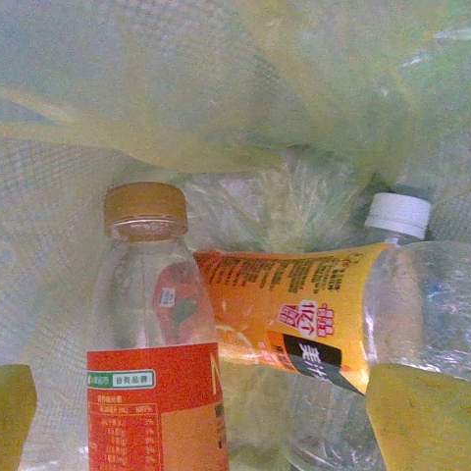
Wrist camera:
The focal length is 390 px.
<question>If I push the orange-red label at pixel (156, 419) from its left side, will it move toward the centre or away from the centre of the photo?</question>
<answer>toward the centre</answer>
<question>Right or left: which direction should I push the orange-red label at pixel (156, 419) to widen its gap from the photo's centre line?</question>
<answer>left</answer>
